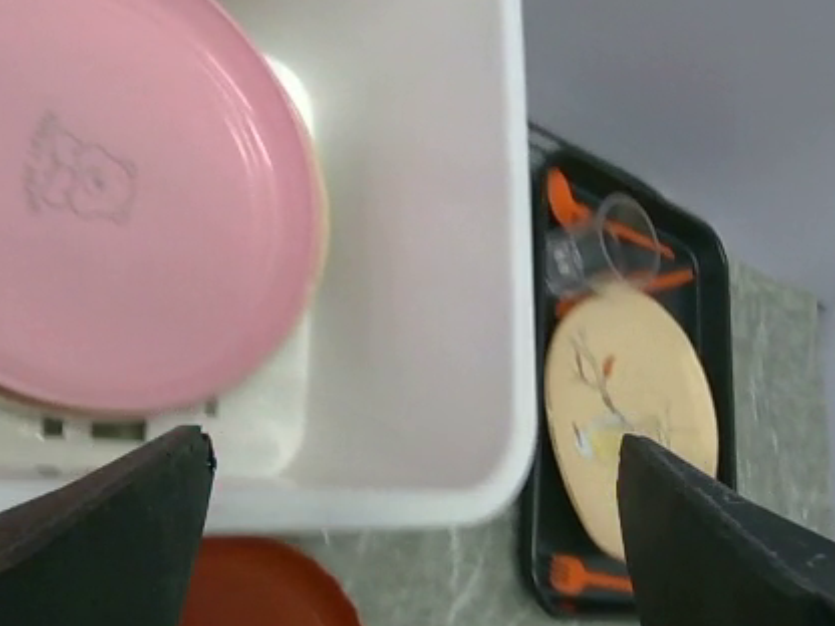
In the left-right direction, how far is the pink plate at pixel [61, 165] from the fingers (cm)?

left 15.3

Operator question: is the white plastic bin at pixel [392, 420] on the right of the gripper?

No.

Teleop check — nudging the hand 8 centimeters forward, would it still be short of the white plastic bin at pixel [392, 420]?

Yes.

